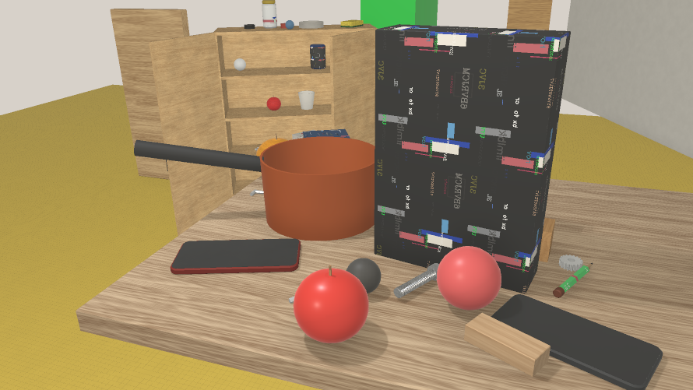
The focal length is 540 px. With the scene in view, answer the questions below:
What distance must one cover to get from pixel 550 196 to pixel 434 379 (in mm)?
474

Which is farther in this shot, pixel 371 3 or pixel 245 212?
pixel 371 3

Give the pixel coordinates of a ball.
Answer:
(366, 272)

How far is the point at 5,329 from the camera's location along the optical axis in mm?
2036

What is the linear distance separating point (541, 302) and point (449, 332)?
0.363ft

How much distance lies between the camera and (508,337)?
0.502m

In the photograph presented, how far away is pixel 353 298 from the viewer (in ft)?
1.645

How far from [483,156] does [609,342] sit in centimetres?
21.5

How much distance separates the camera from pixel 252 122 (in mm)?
2751

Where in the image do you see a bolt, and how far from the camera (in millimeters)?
(417, 281), 604 millimeters

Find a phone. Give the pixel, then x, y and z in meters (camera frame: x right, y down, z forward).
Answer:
[237, 256], at (-0.136, 0.076, 0.673)

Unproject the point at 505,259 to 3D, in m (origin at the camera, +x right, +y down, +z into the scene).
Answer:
(0.176, 0.071, 0.598)

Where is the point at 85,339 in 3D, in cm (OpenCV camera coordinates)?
(-95.1, 52.7, 197.3)

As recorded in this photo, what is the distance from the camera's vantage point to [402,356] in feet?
1.666

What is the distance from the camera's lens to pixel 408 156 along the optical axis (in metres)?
0.616

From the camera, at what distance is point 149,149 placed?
729 mm

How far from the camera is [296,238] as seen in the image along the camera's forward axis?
0.731 metres

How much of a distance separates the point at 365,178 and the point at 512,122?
0.755ft

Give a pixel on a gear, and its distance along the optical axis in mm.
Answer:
(570,262), 647 mm

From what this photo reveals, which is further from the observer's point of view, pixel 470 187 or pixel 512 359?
pixel 470 187

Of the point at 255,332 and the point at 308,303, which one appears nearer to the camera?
the point at 308,303
